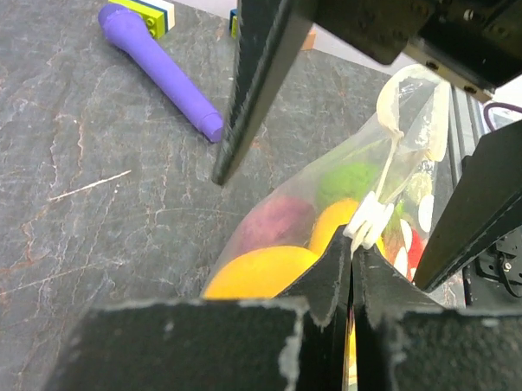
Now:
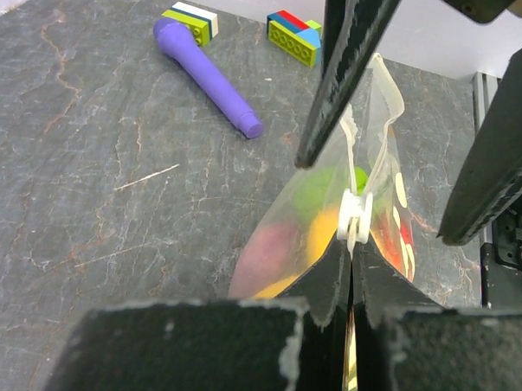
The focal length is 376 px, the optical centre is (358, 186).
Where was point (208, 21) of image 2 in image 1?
[163, 11]
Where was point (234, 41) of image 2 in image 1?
[193, 35]
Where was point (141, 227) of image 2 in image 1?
[84, 245]
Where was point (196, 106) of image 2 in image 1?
[151, 105]
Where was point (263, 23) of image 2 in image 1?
[225, 19]
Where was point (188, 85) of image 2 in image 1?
[140, 80]
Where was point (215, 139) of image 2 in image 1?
[174, 143]
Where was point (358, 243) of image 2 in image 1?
moved
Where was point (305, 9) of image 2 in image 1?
hidden
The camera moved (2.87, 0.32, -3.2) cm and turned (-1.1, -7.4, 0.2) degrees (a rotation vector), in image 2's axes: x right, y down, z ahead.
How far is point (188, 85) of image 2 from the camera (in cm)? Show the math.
In image 1: (140, 80)
Lens distortion: small
Without the rotation = (140, 80) rotated by (1.1, 7.4, -0.2) degrees = (199, 80)
Disparity in x = 199 − 188 = 11 px
Pixels from centre = 199 − 358 = -159 px
Depth = (focal length × move right − pixels from centre × move ahead) ÷ disparity = (376 × 2.87 − (-159) × (-3.2)) ÷ 11 = (1079.12 − 508.8) ÷ 11 = 570.32 ÷ 11 = 51.8 cm
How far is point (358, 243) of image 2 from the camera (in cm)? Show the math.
In image 1: it moved, so can't triangulate
Estimated depth ≈ 12.1 cm
